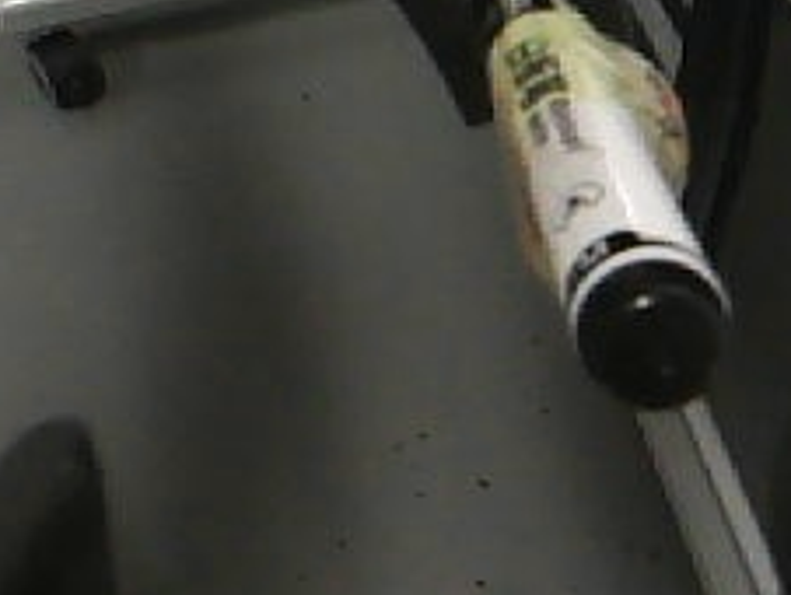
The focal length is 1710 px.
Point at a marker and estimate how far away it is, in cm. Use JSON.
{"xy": [586, 183], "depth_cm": 17.3}
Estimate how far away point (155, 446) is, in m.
1.22
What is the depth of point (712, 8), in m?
0.52
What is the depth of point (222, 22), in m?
1.43
